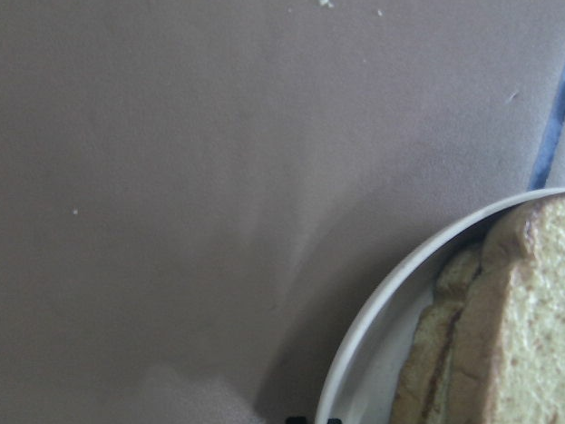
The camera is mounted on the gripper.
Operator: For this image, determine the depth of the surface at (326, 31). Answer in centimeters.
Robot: 15.0 centimeters from the camera.
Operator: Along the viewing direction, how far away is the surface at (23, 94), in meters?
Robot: Roughly 0.122 meters.
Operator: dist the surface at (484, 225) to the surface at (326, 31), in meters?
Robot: Straight line: 0.094 meters.
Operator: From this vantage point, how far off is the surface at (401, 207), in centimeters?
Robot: I'd say 16.9 centimeters.
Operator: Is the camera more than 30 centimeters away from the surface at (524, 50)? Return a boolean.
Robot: False
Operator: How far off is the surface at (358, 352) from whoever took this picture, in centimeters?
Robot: Somewhere near 16.7 centimeters.
